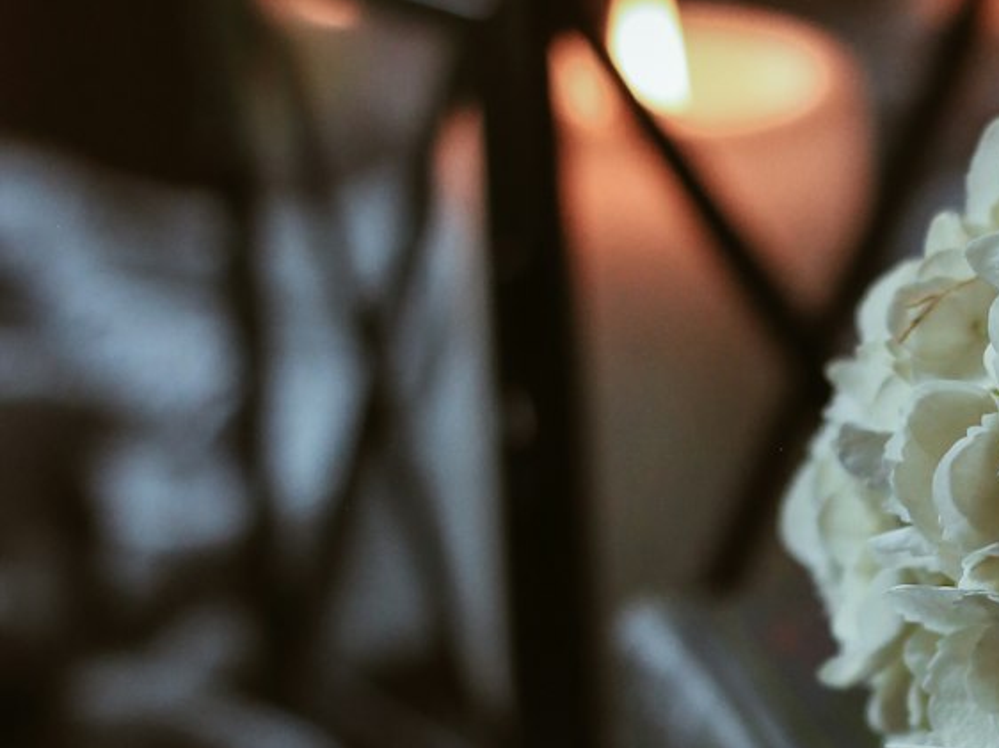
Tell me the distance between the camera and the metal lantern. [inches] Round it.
30 in

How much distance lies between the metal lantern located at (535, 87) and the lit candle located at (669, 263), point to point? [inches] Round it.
2 in

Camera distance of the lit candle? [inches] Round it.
31 in

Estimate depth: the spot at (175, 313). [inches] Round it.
41 in

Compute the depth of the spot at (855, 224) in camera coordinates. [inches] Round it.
32 in

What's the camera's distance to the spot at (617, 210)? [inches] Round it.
31 in

